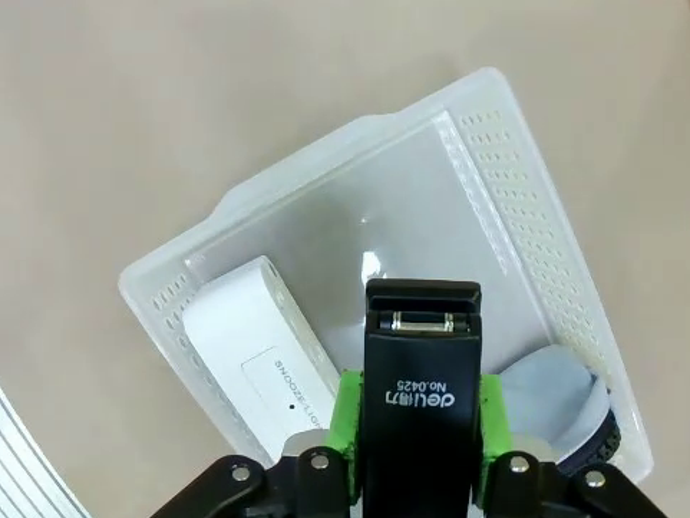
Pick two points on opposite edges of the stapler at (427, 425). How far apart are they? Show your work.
True span ≈ 2.8 cm
Opposite edges: (359, 424), (481, 427)
Span in pixels = √((481 - 359)² + (427 - 424)²) = 122 px
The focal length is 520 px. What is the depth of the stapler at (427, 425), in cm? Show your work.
Distance from the camera = focal length · true span / span in pixels = 520 · 2.8 / 122 = 11.9 cm
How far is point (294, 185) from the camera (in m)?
0.24
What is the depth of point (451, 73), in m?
0.31
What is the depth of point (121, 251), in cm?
29.7
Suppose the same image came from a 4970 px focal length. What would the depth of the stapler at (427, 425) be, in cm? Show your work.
Distance from the camera = focal length · true span / span in pixels = 4970 · 2.8 / 122 = 114.1 cm
